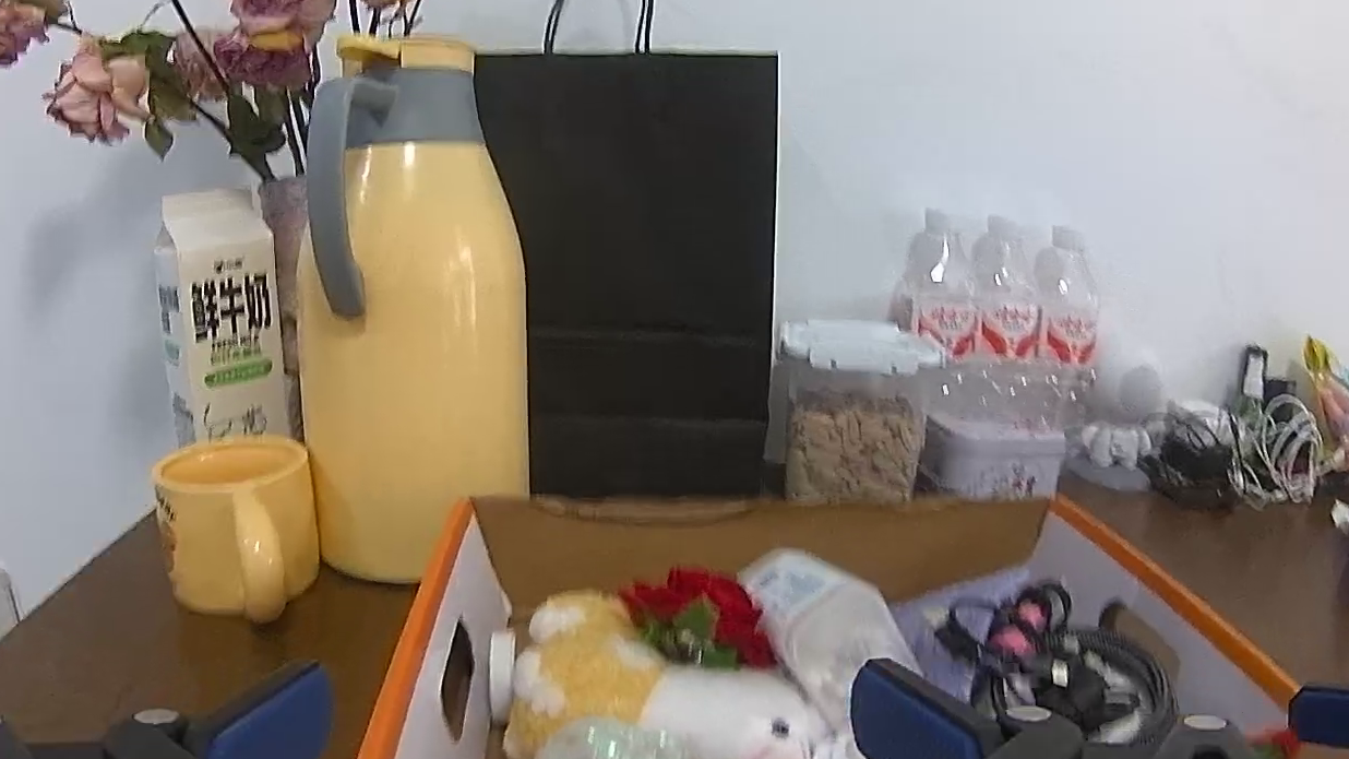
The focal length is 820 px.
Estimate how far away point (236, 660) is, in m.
0.386
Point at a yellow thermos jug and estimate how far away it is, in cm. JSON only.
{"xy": [408, 275], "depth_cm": 42.2}
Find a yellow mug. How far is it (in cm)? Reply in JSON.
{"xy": [231, 501], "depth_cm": 40.2}
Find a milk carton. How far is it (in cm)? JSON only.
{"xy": [214, 246], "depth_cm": 49.7}
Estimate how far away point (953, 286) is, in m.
0.638
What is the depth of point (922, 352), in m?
0.548
